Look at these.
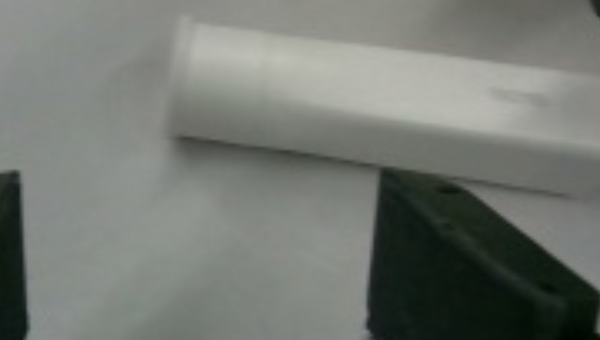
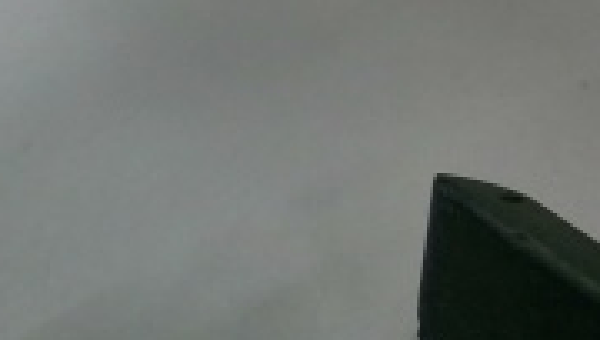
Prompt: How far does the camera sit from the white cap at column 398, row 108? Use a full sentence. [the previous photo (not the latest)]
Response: The camera sees the white cap at column 398, row 108 at a depth of 14.8cm.

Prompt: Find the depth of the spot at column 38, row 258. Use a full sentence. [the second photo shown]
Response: Looking through the camera, the spot at column 38, row 258 is about 12.5cm away.

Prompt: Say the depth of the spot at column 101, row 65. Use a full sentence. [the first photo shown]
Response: The photo places the spot at column 101, row 65 at a depth of 16.7cm.

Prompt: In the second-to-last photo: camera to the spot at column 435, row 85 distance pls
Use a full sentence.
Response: The distance from the camera to the spot at column 435, row 85 is 15.4cm.

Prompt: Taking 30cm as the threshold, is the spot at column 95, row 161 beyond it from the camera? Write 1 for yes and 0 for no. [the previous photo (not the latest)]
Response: 0

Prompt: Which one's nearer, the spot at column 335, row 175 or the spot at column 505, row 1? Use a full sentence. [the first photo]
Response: Of the spot at column 335, row 175 and the spot at column 505, row 1, the one in front from the camera's view is the spot at column 335, row 175.

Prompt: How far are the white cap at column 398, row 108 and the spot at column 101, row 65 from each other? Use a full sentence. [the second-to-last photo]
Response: A string stretched from the white cap at column 398, row 108 to the spot at column 101, row 65 would measure 6.9cm.

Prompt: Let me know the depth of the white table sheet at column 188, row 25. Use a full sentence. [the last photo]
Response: By my estimate, the white table sheet at column 188, row 25 is 15.7cm from the camera.

